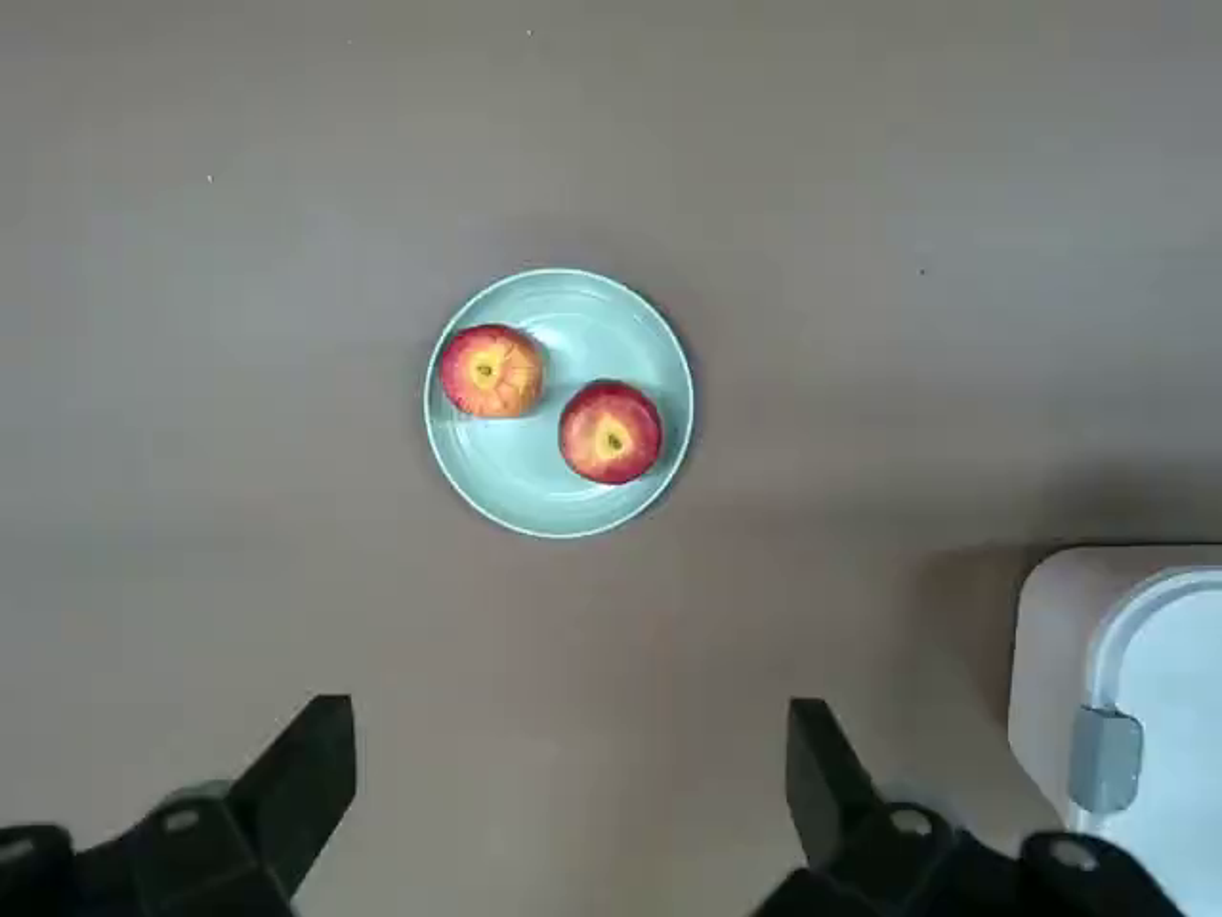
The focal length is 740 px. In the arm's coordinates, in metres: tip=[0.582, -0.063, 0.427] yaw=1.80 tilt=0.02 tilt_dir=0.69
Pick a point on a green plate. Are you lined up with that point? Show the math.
Green plate: pixel (596, 329)
Going straight down, the gripper lands at: (607, 468)
Gap right in the picture ≈ -0.008 m
Gap up in the picture ≈ 0.097 m
Picture right, in the arm's axes = (cos(yaw), sin(yaw)) = (cos(1.80), sin(1.80)) = (-0.227, 0.974)
Picture up, in the arm's axes = (-sin(yaw), cos(yaw)) = (-0.974, -0.227)
Move = gap right × picture right + gap up × picture up = -0.008 × (-0.227, 0.974) + 0.097 × (-0.974, -0.227) = (-0.093, -0.030) m
Goal = tip + move = (0.582, -0.063) + (-0.093, -0.030) = (0.489, -0.093) m
Length of the move = √((-0.093)² + (-0.030)²) = 0.098 m
Lined up (within 0.02 m)? 0.098 ≥ 0.02, so no
